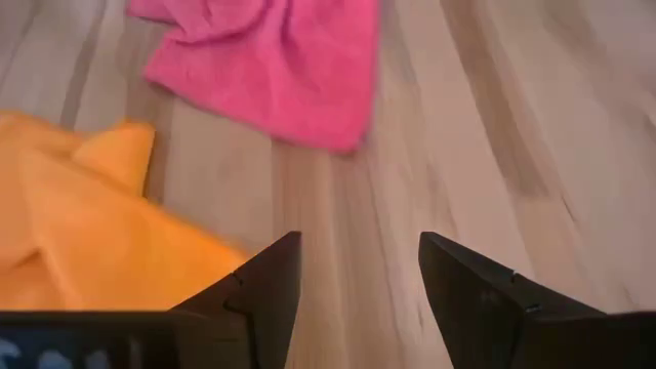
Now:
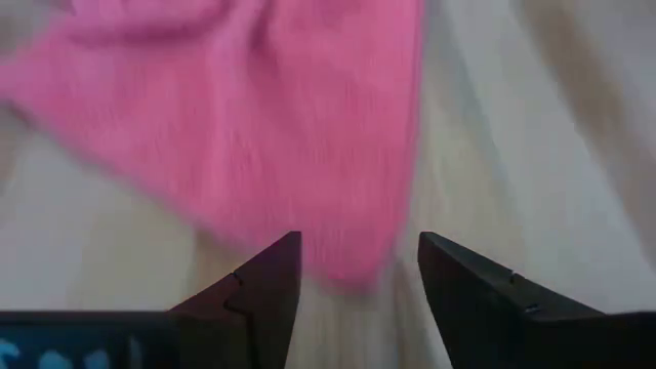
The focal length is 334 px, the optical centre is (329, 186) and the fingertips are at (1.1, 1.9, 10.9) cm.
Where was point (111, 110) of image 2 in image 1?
[215, 83]
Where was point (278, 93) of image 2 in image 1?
[300, 66]
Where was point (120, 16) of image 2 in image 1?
[207, 29]
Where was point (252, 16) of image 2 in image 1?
[279, 21]
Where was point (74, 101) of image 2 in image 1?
[194, 80]
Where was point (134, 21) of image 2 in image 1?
[215, 31]
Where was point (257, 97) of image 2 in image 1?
[290, 69]
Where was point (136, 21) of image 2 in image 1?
[216, 31]
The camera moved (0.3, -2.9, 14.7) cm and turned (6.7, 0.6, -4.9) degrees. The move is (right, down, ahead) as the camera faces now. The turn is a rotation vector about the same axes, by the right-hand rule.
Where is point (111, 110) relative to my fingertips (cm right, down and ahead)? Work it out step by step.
Same point in image 1: (215, 83)
Lens distortion: small
Without the rotation = (215, 83) rotated by (-6.7, -0.6, 4.9) degrees = (222, 115)
Parallax in x = 222 − 111 = 111 px
Pixels from centre = 222 − 329 = -107 px
Depth = (focal length × move right − pixels from centre × move ahead) ÷ parallax = (334 × 0.3 − (-107) × 14.7) ÷ 111 = (100.2 − (-1572.9)) ÷ 111 = 1673.1 ÷ 111 = 15.1 cm
Right of the camera = (x − centre x) × depth ÷ focal length = (111 − 329) × 15.1 ÷ 334 = -9.9 cm
Down from the camera = (y − centre y) × depth ÷ focal length = (110 − 186) × 15.1 ÷ 334 = -3.4 cm
From the fingertips = (right, down, depth) − fingertips = (-9.9, -3.4, 15.1) − (1.1, 1.9, 10.9) = (-11.0, -5.3, 4.2) cm
Between the fingers? no
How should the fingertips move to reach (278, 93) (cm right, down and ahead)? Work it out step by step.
Same point in image 1: (300, 66)
Lens distortion: small
Without the rotation = (300, 66) rotated by (-6.7, -0.6, 4.9) degrees = (306, 106)
Parallax in x = 306 − 278 = 28 px
Pixels from centre = 306 − 329 = -23 px
Depth = (focal length × move right − pixels from centre × move ahead) ÷ parallax = (334 × 0.3 − (-23) × 14.7) ÷ 28 = (100.2 − (-338.1)) ÷ 28 = 438.3 ÷ 28 = 15.7 cm
Right of the camera = (x − centre x) × depth ÷ focal length = (278 − 329) × 15.7 ÷ 334 = -2.4 cm
Down from the camera = (y − centre y) × depth ÷ focal length = (93 − 186) × 15.7 ÷ 334 = -4.4 cm
From the fingertips = (right, down, depth) − fingertips = (-2.4, -4.4, 15.7) − (1.1, 1.9, 10.9) = (-3.5, -6.3, 4.8) cm
Between the fingers? no
